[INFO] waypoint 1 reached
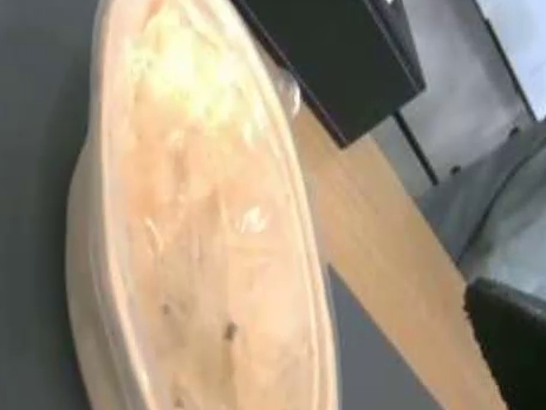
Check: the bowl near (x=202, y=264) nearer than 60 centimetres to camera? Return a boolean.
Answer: True
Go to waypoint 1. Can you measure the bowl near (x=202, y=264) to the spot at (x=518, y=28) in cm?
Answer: 284.8
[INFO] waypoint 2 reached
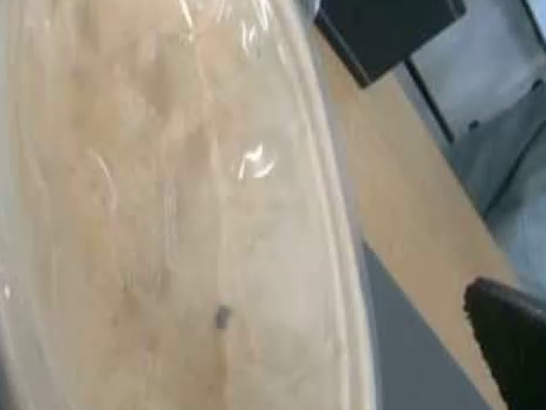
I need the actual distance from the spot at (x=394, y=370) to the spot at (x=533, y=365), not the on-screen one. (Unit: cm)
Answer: 28.7
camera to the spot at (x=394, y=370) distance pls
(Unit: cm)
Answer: 38.5
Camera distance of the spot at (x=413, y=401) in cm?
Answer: 39.4
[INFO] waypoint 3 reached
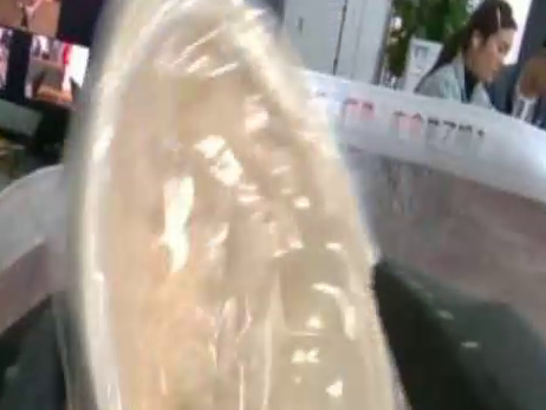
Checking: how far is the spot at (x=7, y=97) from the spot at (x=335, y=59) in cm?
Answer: 395.3
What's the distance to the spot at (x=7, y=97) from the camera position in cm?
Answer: 123.1
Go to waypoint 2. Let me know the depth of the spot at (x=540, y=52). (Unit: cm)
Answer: 294.6
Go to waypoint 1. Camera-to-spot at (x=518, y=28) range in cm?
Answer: 284.4
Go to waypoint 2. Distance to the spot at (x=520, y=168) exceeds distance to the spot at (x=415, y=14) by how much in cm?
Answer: 68.7
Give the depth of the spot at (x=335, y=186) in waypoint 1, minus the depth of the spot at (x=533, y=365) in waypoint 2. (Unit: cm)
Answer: 46.9
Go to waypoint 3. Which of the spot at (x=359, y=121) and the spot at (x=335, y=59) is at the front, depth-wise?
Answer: spot at (x=359, y=121)
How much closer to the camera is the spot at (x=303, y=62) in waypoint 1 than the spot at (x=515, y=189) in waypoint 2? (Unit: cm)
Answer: 61.8
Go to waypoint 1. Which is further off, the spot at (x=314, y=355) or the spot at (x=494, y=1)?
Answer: spot at (x=494, y=1)
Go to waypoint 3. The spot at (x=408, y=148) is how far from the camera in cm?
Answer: 35.8
